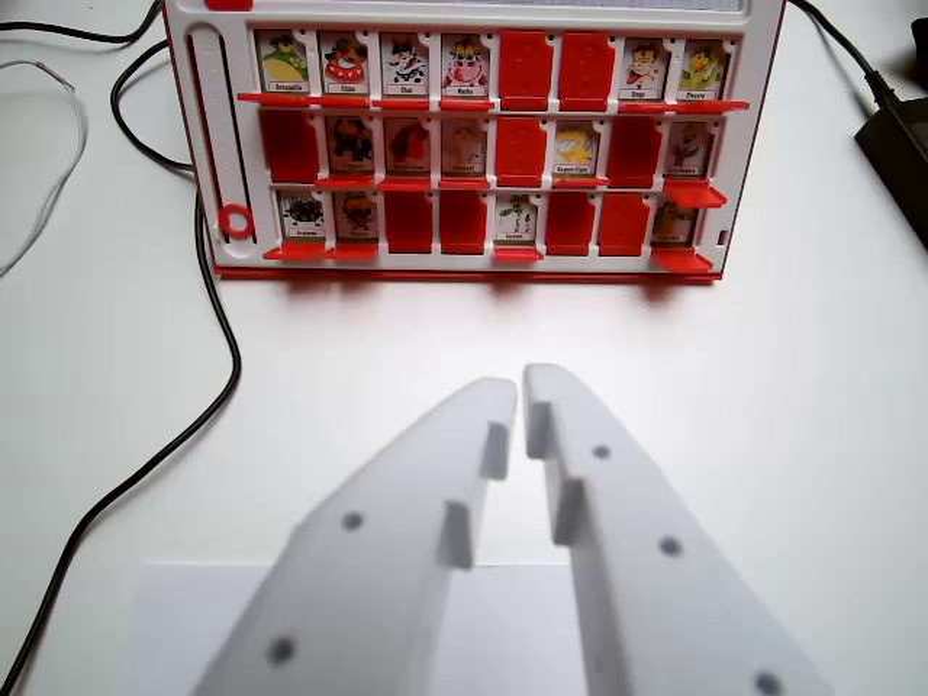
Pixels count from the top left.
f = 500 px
The seventh card at (644,68) — how wide is it in reality? I'd put it at 2.3 centimeters.
I need the width of the eighth at (703,68). About 2.4 centimeters, judging by the image.
The seventh card at (644,68) to the white sheet at (174,622), how far? It comes to 35.1 centimeters.
